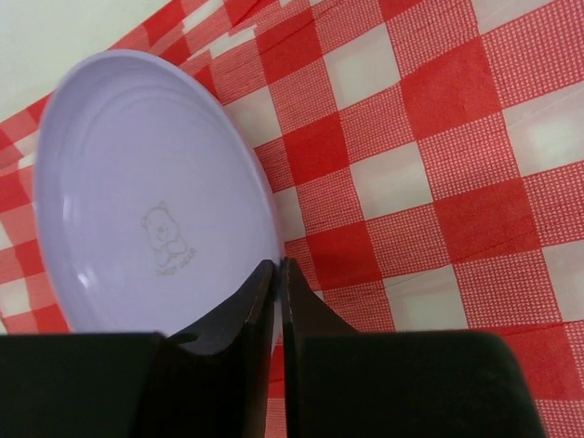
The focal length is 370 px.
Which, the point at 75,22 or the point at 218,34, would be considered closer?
the point at 218,34

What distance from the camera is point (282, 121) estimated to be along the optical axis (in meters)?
0.19

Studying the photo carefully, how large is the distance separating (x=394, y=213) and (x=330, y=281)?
0.05 metres

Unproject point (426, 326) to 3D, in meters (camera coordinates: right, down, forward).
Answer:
(0.060, 0.048, 0.163)

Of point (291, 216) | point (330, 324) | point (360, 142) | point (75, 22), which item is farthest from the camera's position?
point (75, 22)

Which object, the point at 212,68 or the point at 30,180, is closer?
the point at 212,68

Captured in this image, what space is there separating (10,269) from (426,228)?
1.059ft

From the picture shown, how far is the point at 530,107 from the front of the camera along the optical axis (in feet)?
0.44

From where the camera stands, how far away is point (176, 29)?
0.21 m

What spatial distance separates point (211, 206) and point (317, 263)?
0.203ft

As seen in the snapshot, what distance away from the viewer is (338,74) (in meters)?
0.17

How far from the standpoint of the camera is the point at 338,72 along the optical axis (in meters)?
0.17

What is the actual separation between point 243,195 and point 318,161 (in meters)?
0.04

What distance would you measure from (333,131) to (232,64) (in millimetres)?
71

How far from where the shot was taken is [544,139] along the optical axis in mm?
135

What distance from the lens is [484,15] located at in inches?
5.39

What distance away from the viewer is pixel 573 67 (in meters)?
0.13

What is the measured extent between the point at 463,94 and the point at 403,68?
0.03m

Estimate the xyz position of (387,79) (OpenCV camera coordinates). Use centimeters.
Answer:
(4.2, -6.1, 16.0)

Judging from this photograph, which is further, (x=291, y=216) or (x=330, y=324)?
(x=291, y=216)

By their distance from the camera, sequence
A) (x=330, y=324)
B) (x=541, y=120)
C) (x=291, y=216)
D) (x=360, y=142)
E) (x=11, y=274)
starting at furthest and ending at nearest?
1. (x=11, y=274)
2. (x=291, y=216)
3. (x=360, y=142)
4. (x=541, y=120)
5. (x=330, y=324)

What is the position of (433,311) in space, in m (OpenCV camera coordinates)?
(0.062, 0.040, 0.161)

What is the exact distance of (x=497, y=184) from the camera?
143 millimetres
